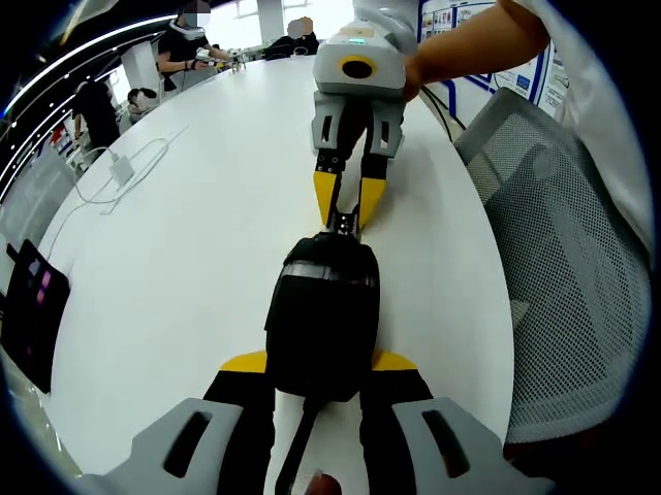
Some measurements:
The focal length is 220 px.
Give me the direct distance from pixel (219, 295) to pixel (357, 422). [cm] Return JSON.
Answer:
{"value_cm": 15.0}
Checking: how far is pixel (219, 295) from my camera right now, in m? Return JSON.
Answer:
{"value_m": 0.171}
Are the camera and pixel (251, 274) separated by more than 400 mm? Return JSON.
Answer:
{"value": false}
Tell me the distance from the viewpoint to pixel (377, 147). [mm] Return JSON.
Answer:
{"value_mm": 174}
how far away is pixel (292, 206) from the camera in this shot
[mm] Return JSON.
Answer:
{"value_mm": 223}
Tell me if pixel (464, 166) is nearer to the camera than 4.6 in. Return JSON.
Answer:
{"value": false}
